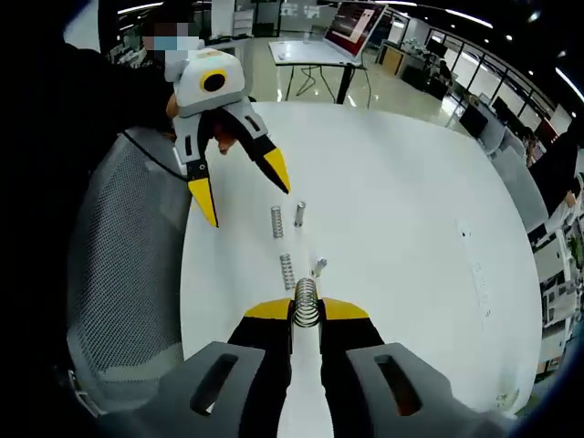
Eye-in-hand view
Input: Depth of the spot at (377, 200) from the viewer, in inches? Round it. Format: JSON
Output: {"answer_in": 14}
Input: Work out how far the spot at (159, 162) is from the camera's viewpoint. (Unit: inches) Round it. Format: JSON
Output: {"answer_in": 10}
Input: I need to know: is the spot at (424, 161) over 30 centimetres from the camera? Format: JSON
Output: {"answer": true}
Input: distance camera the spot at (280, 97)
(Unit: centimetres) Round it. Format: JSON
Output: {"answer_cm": 196}
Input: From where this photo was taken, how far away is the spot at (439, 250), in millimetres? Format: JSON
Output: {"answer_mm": 317}
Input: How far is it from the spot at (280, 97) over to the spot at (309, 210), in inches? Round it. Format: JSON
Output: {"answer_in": 85}
